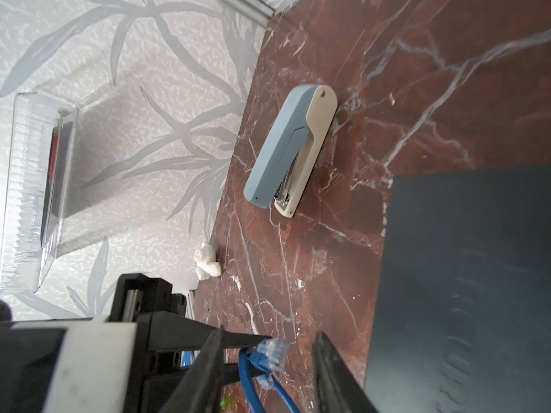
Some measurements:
### Give me the direct distance from the point at column 159, row 185 to the point at column 324, row 283. (in cm)
The distance from the point at column 159, row 185 to the point at column 324, row 283 is 49.9 cm.

### Report the point-to-point distance between the point at column 538, row 325 and the point at column 431, row 351. (in cm)
The real-world distance between the point at column 538, row 325 and the point at column 431, row 351 is approximately 4.9 cm.

### Is the point at column 538, row 325 less than 20 cm away from where the picture was taken? True or false?
true

### Please give distance of the point at column 528, row 178 from the point at column 268, row 213. (in cm)
The distance from the point at column 528, row 178 to the point at column 268, row 213 is 29.0 cm.

